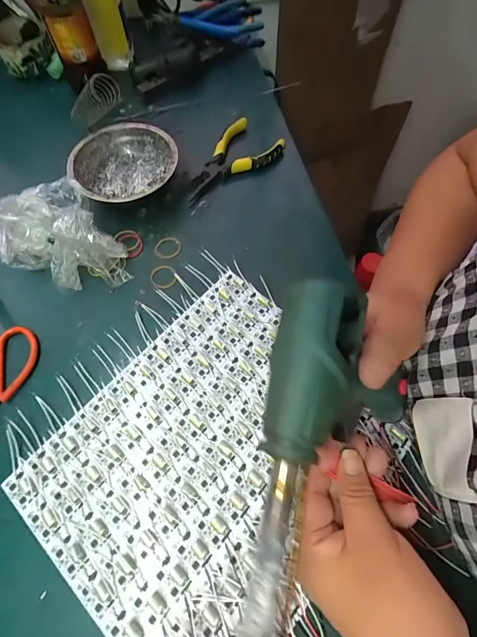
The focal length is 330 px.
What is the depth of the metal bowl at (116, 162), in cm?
40.9
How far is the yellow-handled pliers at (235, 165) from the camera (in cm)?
42.4
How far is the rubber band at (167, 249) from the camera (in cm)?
38.1
